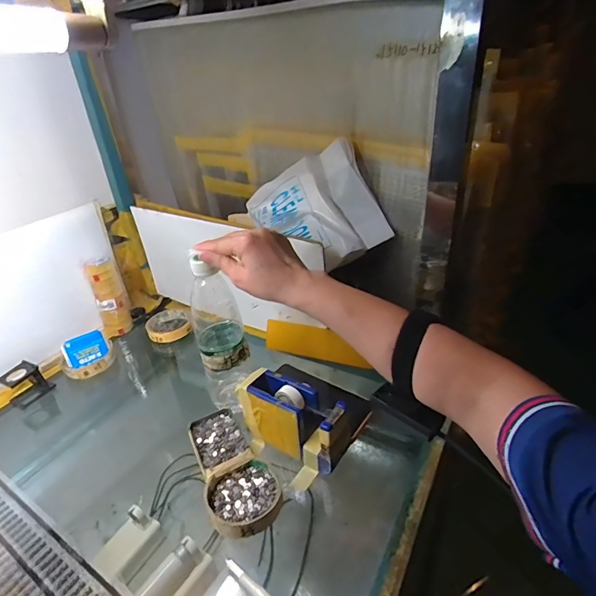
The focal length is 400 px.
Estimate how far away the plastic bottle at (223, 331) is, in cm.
52.5
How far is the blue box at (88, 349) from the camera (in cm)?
66.5
